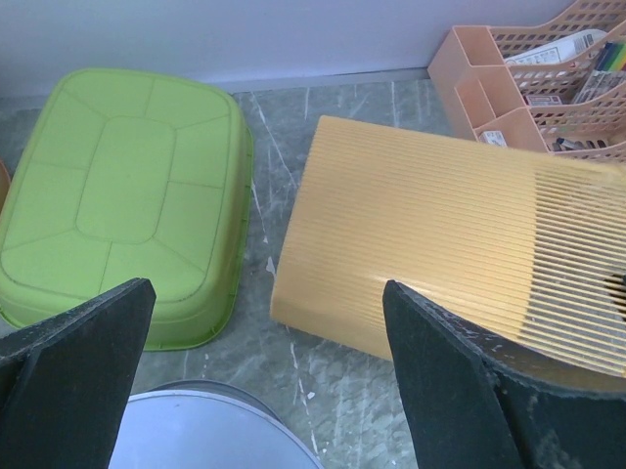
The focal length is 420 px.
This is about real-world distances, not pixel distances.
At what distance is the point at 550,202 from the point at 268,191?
34.5 cm

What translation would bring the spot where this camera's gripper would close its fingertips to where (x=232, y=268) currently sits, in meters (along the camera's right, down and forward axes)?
(-0.080, 0.022, 0.348)

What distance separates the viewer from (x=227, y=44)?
0.589m

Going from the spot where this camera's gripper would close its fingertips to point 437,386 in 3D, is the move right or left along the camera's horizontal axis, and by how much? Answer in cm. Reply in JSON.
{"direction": "right", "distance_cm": 4.5}

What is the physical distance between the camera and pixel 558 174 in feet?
1.243

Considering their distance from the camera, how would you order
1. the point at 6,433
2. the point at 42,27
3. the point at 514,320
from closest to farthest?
the point at 6,433
the point at 514,320
the point at 42,27

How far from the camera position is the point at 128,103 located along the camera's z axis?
503mm

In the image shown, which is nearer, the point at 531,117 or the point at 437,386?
the point at 437,386

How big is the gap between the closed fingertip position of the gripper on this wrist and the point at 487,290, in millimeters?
238

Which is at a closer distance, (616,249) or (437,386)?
(437,386)

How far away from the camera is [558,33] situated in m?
0.737

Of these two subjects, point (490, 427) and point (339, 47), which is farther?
point (339, 47)

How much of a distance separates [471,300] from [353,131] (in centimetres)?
18.0

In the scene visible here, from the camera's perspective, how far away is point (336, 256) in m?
0.342

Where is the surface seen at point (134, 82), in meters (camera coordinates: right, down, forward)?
(-0.225, -0.192, 0.517)

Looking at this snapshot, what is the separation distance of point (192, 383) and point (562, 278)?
376 mm

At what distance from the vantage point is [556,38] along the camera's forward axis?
74.4 cm

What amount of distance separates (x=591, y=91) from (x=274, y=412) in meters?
0.696

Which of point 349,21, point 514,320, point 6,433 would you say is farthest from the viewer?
point 349,21

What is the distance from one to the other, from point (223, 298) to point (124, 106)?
0.867 feet

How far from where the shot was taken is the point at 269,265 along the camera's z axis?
21.45 inches

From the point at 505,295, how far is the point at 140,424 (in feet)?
0.881

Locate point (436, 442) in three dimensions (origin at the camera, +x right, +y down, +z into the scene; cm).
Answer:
(2.9, 4.8, 10.0)

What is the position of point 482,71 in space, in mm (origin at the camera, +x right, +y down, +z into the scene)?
(258, -249, 663)

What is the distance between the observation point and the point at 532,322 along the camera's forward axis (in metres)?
0.324

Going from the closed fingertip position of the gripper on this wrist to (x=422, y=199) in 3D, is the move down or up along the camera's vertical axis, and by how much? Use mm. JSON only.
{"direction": "up", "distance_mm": 47}

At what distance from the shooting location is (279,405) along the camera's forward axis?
1.573 ft
